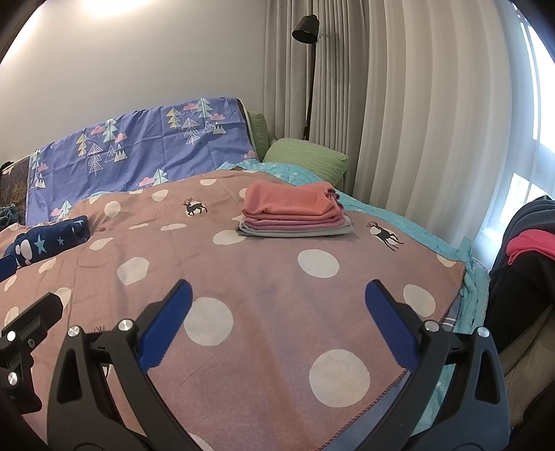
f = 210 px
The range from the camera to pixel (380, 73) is 74.7 centimeters.
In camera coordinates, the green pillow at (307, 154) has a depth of 101.4 centimeters.
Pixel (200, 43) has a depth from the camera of 102.1 centimeters.
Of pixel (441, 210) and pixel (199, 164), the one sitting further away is pixel (199, 164).
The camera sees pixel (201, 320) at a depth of 24.8 centimeters.
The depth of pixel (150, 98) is 100.7 centimeters.
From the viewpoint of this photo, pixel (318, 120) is 112.2 centimeters away.
